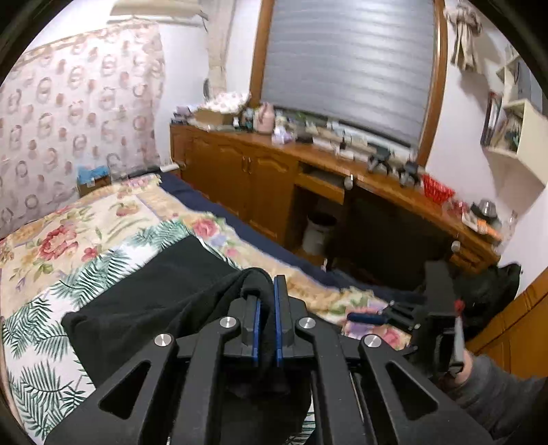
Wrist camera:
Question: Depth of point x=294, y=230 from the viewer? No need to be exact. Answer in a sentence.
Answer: In camera coordinates, point x=294, y=230 has a depth of 154 cm.

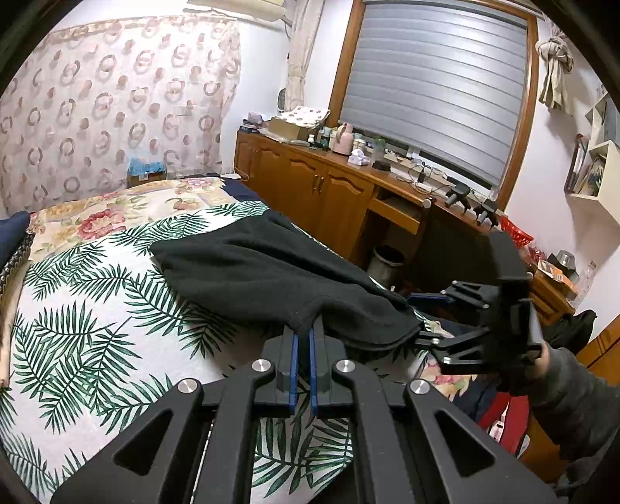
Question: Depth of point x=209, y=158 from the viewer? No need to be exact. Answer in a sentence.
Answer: In camera coordinates, point x=209, y=158 has a depth of 193 cm.

